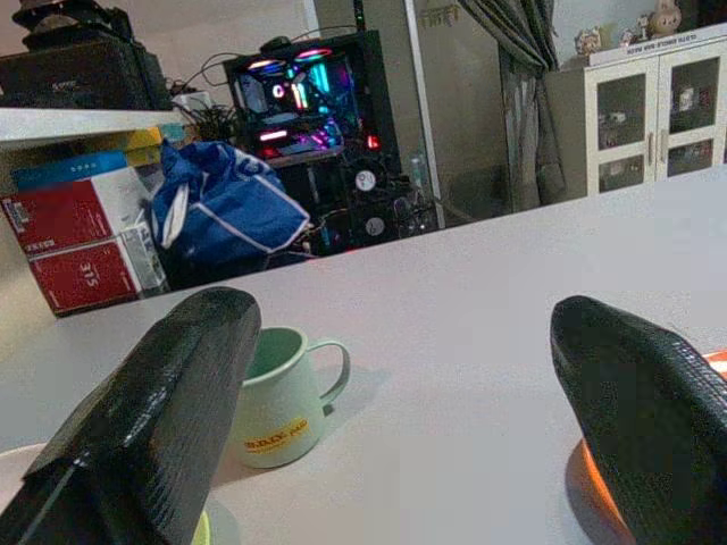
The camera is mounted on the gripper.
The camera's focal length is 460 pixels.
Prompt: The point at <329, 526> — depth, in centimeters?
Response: About 27.7 cm.

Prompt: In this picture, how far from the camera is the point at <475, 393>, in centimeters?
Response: About 36.3 cm.

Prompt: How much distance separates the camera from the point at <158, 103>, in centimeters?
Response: About 103.9 cm.

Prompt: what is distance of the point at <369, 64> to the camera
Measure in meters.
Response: About 1.157 m.

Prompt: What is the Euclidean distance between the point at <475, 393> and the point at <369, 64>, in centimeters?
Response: About 100.8 cm.

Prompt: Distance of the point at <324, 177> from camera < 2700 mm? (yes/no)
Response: Yes.

